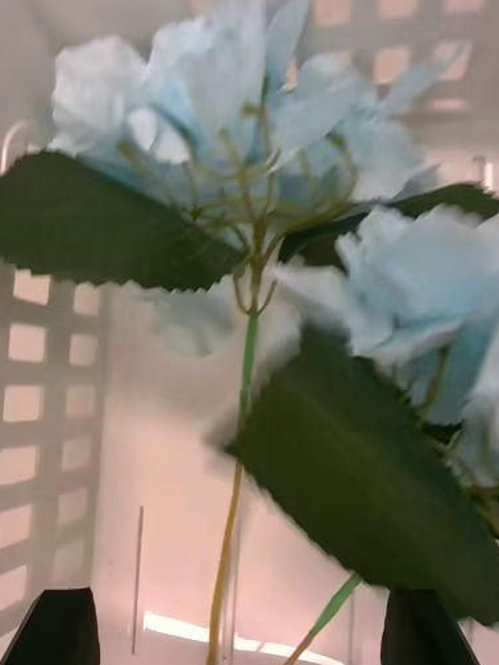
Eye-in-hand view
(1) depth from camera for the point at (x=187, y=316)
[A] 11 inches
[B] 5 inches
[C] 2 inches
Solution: A
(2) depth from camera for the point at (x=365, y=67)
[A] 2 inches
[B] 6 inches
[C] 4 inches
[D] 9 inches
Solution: D
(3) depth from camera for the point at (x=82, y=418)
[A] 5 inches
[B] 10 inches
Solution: B
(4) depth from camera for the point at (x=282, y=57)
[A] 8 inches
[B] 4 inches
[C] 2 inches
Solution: A
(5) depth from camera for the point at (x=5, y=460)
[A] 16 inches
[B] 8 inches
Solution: B
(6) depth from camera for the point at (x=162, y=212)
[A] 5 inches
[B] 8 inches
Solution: B
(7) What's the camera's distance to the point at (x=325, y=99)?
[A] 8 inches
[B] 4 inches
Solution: A
